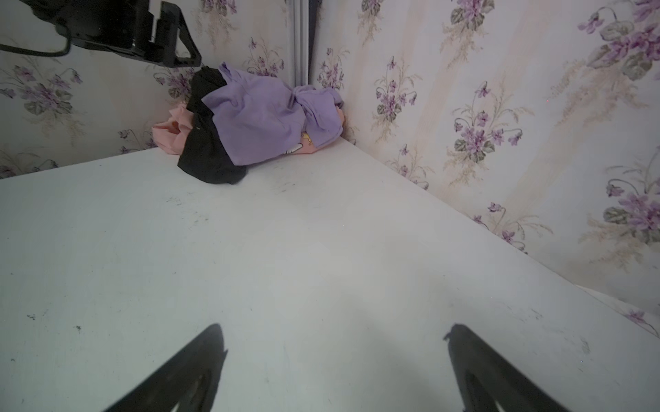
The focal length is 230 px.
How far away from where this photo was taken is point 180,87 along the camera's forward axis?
0.569 meters

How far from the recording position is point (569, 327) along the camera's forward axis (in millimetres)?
297

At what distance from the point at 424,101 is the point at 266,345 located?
50.1 centimetres

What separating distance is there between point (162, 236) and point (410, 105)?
0.528 metres

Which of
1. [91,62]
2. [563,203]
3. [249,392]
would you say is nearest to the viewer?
[249,392]

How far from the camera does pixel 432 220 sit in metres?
0.428

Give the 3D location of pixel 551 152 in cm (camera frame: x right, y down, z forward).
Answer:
(34.0, -7.5, 36.2)

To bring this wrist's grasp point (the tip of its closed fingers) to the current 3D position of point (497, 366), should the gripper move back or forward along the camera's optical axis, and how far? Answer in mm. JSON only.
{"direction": "back", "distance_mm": 26}

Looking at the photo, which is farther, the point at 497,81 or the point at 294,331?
the point at 497,81

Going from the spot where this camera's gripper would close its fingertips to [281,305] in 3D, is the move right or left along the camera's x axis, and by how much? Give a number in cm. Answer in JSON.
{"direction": "left", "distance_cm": 6.5}

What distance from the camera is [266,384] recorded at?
227 millimetres

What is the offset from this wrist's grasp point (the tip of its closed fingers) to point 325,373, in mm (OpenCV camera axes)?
(-8, 113, 144)

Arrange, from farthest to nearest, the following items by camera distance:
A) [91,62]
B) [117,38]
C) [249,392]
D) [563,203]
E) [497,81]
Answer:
[91,62]
[497,81]
[563,203]
[117,38]
[249,392]

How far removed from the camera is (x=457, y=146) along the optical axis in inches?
18.27

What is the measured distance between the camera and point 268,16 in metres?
0.611

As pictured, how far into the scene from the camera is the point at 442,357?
10.16 inches

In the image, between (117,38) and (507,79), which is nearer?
(117,38)

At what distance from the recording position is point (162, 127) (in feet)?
1.761

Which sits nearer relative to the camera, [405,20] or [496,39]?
[496,39]

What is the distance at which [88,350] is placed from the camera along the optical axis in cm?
23.6

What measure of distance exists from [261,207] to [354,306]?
231mm

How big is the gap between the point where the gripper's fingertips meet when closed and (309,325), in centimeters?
19.8

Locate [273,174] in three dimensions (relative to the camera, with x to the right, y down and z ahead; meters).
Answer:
(-0.130, -0.058, 0.497)

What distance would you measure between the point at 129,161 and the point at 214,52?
1.032 feet

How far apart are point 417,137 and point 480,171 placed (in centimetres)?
14.5

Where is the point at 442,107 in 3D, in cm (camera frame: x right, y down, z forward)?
(21.9, -18.2, 47.0)

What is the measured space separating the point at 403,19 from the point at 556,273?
1.757 feet
